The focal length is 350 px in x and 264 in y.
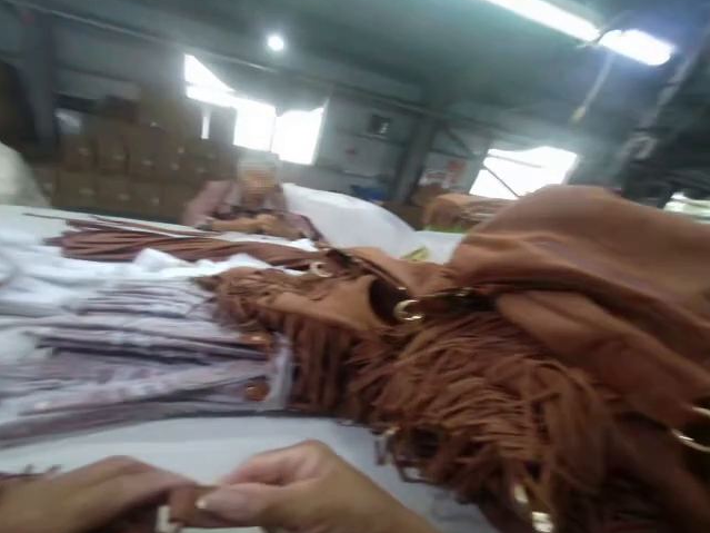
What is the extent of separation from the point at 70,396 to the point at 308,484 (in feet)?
0.98

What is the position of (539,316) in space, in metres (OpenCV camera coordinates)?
(0.165, 0.062, 0.329)

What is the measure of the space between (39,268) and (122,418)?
0.54 metres

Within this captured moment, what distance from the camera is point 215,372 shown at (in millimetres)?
383

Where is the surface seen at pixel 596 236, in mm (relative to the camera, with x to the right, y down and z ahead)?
(237, -36, 383)

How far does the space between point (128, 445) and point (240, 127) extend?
30.248ft

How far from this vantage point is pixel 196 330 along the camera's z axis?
0.42 metres

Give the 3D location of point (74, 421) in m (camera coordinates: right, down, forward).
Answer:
(-0.275, 0.200, 0.297)

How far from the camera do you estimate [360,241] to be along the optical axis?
0.99 meters

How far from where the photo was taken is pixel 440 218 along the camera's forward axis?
61.96 inches

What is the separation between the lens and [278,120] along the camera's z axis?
8.62 m

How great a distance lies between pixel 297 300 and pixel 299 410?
0.17 meters

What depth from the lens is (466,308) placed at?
402 mm

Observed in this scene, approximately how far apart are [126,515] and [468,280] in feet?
1.12

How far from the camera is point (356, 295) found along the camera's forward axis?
19.22 inches

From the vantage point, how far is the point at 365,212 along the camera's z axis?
92.2 centimetres

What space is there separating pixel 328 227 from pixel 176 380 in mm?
695

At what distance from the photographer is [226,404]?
0.36m
